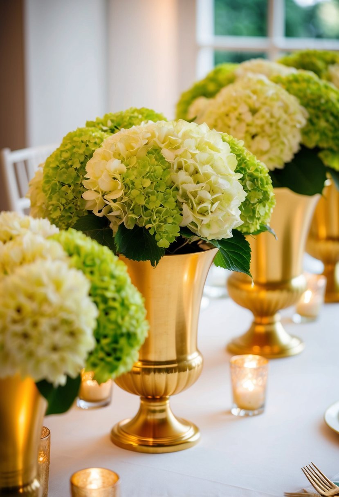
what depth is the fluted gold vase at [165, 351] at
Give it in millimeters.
approximately 1027 millimeters
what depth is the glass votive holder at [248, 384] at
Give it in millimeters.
approximately 1119 millimeters
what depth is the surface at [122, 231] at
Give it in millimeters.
approximately 964 millimeters
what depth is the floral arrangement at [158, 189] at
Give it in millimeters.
approximately 936 millimeters
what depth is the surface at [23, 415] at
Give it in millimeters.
approximately 800 millimeters
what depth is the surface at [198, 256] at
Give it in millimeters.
approximately 997 millimeters
